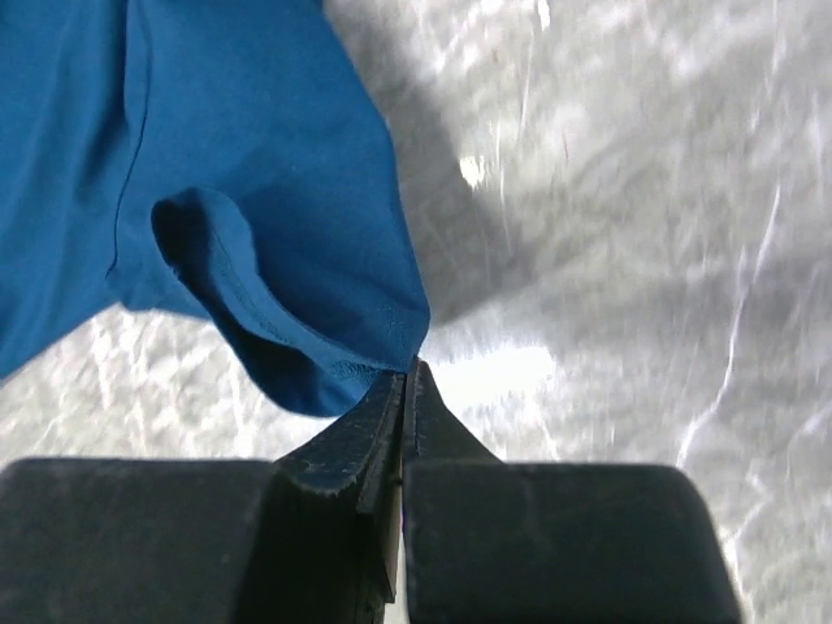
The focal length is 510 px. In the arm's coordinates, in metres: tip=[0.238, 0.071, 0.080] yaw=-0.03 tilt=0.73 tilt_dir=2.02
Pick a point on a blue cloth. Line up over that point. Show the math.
Blue cloth: pixel (198, 168)
Where the gripper would land: (481, 315)
Gap right in the image ≈ -0.141 m
Gap up in the image ≈ 0.061 m
Image right, in the arm's axes = (cos(yaw), sin(yaw)) = (cos(-0.03), sin(-0.03)) = (1.000, -0.030)
Image up, in the arm's axes = (-sin(yaw), cos(yaw)) = (0.030, 1.000)
Move = gap right × image right + gap up × image up = -0.141 × (1.000, -0.030) + 0.061 × (0.030, 1.000) = (-0.139, 0.065) m
Goal = tip + move = (0.238, 0.071) + (-0.139, 0.065) = (0.099, 0.136) m
Length of the move = √((-0.139)² + 0.065²) = 0.153 m
Lined up to begin with (within 0.02 m)? 0.153 ≥ 0.02, so no
